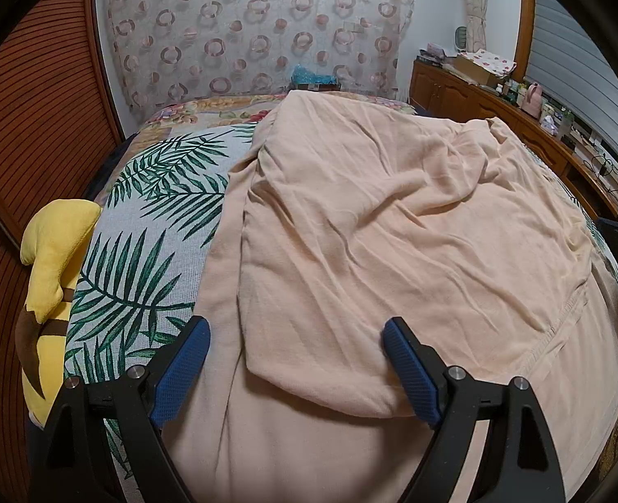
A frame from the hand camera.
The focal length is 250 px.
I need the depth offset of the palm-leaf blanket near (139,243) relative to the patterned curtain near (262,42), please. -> about -115 centimeters
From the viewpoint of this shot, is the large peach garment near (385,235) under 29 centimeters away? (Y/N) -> Y
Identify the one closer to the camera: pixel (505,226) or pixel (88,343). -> pixel (88,343)
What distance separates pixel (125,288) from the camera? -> about 12 centimeters
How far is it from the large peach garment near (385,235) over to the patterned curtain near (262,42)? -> about 187 centimeters
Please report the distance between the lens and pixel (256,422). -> about 9 centimeters
